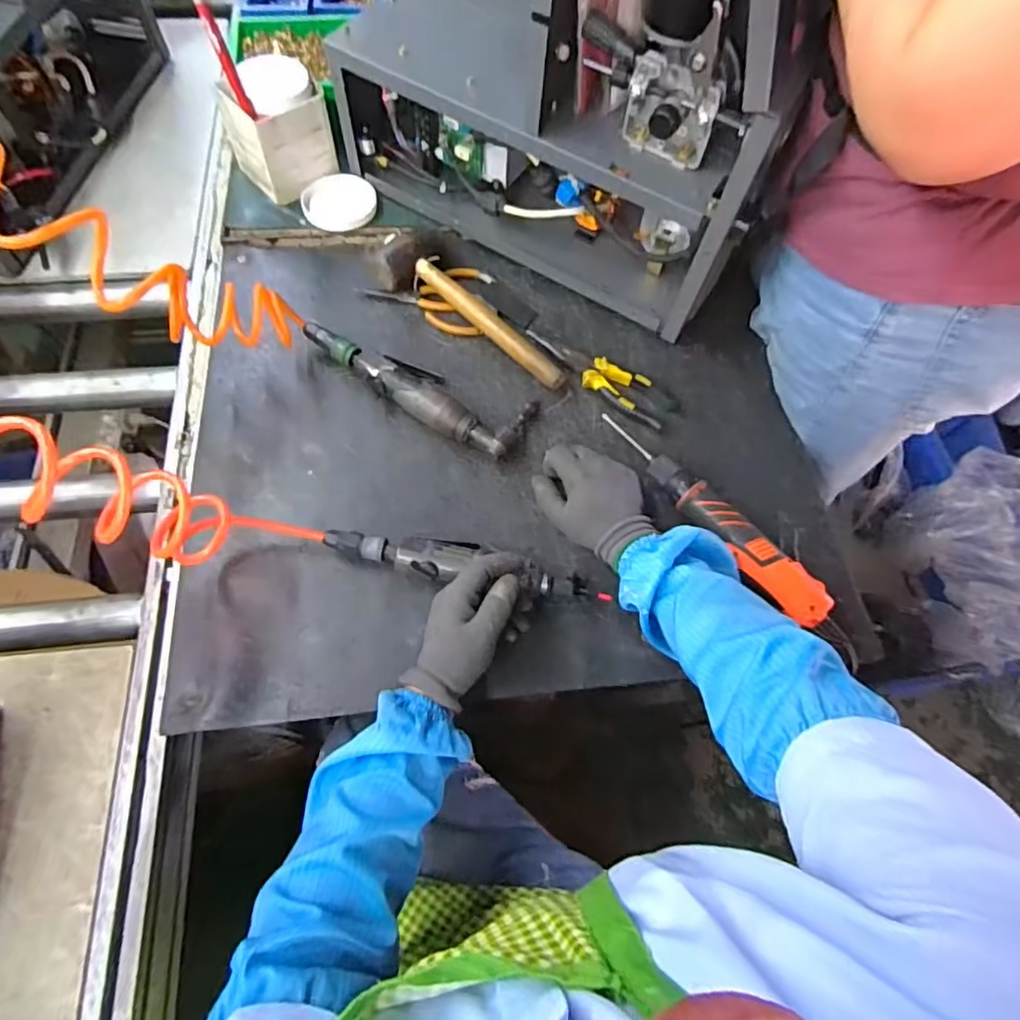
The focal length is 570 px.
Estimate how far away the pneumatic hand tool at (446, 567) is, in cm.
58.3
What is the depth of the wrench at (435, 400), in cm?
68.1
